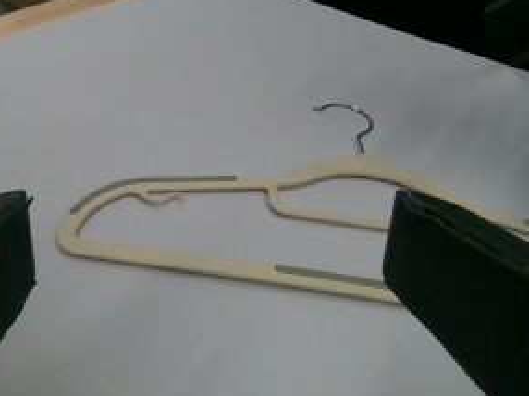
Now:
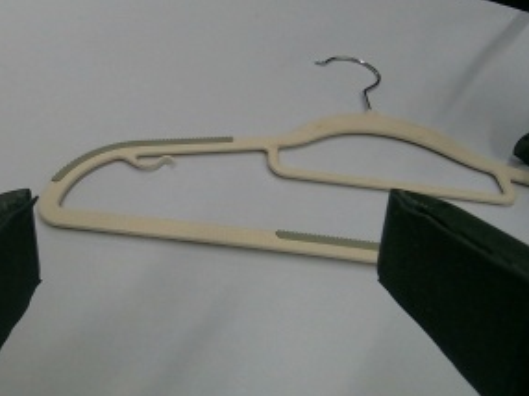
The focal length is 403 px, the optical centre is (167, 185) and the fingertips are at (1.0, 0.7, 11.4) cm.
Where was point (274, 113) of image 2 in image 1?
[274, 155]
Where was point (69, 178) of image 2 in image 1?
[85, 211]
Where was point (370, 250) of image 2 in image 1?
[364, 285]
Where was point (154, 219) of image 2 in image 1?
[163, 251]
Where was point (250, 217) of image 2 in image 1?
[251, 251]
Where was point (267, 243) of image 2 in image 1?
[266, 276]
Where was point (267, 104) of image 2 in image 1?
[268, 147]
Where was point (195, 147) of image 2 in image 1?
[201, 184]
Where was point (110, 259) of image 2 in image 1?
[122, 287]
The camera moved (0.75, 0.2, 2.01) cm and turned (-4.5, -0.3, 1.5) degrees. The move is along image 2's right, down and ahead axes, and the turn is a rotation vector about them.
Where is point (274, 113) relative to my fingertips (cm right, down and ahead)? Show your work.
Match in image 1: (274, 155)
Lens distortion: small
With the camera's turn undone = (274, 155) rotated by (4.5, 0.3, -1.5) degrees = (276, 120)
Disparity in y = 120 - 113 = 7 px, too small to triangulate
Depth by eye ≈ 29.5 cm
Right of the camera = (x - centre x) * depth / focal length = (274 - 167) * 29.5 / 403 = 7.8 cm
Down from the camera = (y - centre y) * depth / focal length = (113 - 185) * 29.5 / 403 = -5.3 cm
From the fingertips = (right, down, depth) - fingertips = (7.8, -5.3, 29.5) - (1.0, 0.7, 11.4) = (6.8, -6.0, 18.1) cm
Would closing now pinch that exact spot? no
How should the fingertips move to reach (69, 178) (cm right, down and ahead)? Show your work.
Match in image 1: (85, 211)
Lens distortion: small
With the camera's turn undone = (85, 211) rotated by (4.5, 0.3, -1.5) degrees = (88, 181)
Disparity in x = 88 - 69 = 19 px
Pixels from centre = 88 - 167 = -79 px
Depth = (focal length * move right - pixels from centre * move ahead) / disparity = (403 * 0.75 - (-79) * 2.01) / 19 = (302.25 - (-158.79)) / 19 = 461.04 / 19 = 24.3 cm
Right of the camera = (x - centre x) * depth / focal length = (69 - 167) * 24.3 / 403 = -5.9 cm
Down from the camera = (y - centre y) * depth / focal length = (178 - 185) * 24.3 / 403 = -0.4 cm
From the fingertips = (right, down, depth) - fingertips = (-5.9, -0.4, 24.3) - (1.0, 0.7, 11.4) = (-6.9, -1.1, 12.9) cm
Would closing now pinch that exact spot? no
